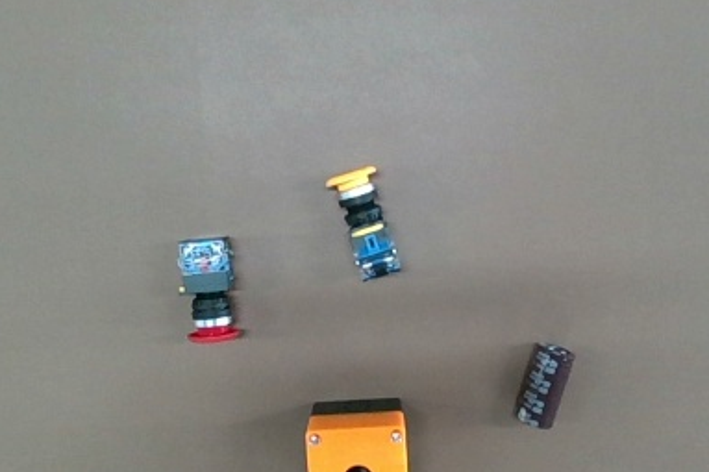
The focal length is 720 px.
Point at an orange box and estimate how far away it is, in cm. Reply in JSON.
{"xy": [356, 437], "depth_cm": 51.3}
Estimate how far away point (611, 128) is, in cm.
54.3
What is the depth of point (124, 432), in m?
0.570
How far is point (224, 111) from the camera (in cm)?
53.5
